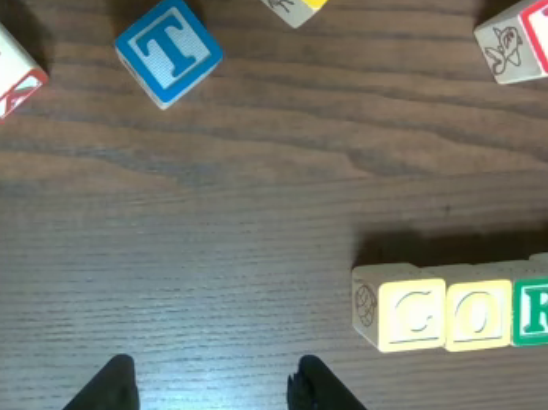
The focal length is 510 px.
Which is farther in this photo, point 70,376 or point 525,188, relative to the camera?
point 525,188

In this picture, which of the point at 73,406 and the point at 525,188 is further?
the point at 525,188

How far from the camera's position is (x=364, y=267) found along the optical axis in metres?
0.246

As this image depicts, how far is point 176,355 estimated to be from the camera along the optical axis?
0.231 m

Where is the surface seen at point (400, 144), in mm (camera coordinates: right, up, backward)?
(57, 28, -246)

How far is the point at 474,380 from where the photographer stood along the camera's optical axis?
0.270 m

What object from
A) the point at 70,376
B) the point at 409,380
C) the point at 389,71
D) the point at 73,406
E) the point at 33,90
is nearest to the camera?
the point at 73,406

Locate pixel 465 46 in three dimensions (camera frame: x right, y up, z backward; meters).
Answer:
(0.087, 0.073, -0.248)

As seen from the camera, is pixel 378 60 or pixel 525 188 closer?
pixel 378 60

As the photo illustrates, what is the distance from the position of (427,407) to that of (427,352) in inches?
1.13

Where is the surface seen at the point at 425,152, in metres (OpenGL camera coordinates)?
(0.069, 0.025, -0.249)

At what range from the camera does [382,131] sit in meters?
0.243

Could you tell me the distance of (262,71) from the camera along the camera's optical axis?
227 mm

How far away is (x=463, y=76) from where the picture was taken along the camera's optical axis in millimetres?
250

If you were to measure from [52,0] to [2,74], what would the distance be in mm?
48

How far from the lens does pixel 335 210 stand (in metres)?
0.242

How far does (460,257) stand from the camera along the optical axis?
0.260 m

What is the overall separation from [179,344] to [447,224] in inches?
5.46

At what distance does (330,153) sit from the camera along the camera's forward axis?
0.782ft

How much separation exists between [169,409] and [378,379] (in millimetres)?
101

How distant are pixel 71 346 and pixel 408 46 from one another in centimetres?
20.3

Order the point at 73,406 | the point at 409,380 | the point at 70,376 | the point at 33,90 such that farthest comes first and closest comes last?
the point at 409,380, the point at 70,376, the point at 33,90, the point at 73,406

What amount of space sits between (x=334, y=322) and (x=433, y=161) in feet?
0.291
